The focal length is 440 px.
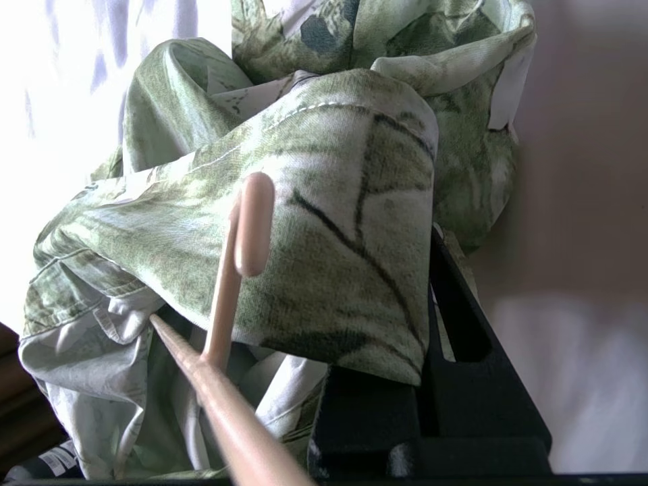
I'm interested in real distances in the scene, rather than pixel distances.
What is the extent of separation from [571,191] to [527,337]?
7.1cm

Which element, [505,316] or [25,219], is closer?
[505,316]

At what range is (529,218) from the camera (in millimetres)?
180

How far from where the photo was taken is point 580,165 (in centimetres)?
16.3

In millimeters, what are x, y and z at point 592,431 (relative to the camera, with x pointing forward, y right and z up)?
(189, 123, -87)

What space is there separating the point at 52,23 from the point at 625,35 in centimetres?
35.9

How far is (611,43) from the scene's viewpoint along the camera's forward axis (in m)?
0.15

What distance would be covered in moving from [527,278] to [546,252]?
0.01m

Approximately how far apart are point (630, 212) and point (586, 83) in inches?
2.05

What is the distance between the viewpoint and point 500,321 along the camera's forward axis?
0.20 metres

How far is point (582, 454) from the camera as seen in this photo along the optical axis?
19.4cm

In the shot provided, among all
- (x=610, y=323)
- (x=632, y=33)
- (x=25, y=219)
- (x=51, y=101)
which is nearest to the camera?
(x=632, y=33)

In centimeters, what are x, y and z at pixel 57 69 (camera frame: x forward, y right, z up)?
(34.2, -19.8, 12.9)

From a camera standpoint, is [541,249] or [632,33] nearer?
[632,33]

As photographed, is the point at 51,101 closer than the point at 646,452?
No

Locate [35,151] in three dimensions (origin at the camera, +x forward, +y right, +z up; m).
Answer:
(0.396, -0.247, 0.079)

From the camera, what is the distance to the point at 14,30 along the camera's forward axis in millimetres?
355

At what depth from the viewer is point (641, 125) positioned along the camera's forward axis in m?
0.15

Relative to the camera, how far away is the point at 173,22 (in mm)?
268

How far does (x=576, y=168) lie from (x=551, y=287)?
52 millimetres

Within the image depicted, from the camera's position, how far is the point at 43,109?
1.210 feet

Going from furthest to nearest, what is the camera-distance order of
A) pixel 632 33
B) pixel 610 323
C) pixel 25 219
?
pixel 25 219 > pixel 610 323 > pixel 632 33

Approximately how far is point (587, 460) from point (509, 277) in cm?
9.6
